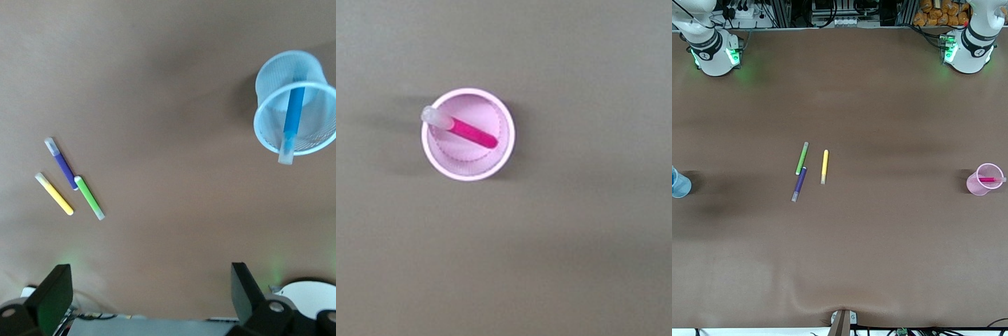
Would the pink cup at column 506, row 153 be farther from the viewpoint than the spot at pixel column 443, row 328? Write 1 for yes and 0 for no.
0

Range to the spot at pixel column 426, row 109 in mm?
In this image, the depth of the spot at pixel column 426, row 109 is roughly 492 millimeters.

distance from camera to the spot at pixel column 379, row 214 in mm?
From the lens, the spot at pixel column 379, row 214 is about 604 millimeters away.

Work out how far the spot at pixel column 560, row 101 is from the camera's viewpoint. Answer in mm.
The spot at pixel column 560, row 101 appears at a camera distance of 604 millimeters.

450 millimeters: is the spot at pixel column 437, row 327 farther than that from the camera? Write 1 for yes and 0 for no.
1

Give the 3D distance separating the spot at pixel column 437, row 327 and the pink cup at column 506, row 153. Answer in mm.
From the spot at pixel column 437, row 327 to the pink cup at column 506, row 153 it is 251 millimeters.

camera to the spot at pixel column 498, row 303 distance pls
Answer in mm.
The spot at pixel column 498, row 303 sits 633 millimeters from the camera.

